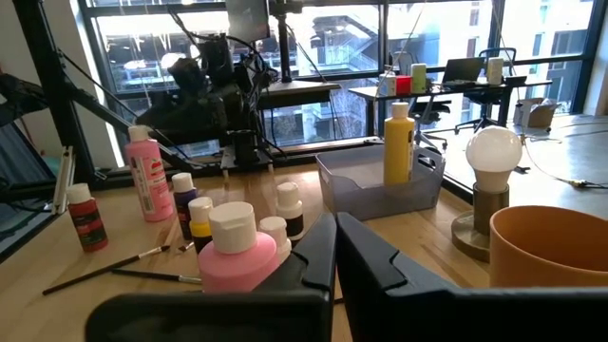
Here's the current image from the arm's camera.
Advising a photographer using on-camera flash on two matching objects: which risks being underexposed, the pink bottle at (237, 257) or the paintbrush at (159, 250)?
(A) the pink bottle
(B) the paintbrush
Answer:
B
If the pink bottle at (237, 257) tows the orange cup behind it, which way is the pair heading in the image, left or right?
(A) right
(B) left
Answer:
B
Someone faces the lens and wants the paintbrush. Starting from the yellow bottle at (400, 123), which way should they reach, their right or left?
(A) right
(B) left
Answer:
A
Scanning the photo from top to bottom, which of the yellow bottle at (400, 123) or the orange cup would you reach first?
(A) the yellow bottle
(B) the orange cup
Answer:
A
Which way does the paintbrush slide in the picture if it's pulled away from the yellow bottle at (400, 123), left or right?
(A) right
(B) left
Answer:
B
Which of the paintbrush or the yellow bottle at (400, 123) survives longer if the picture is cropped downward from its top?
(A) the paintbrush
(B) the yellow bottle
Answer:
A
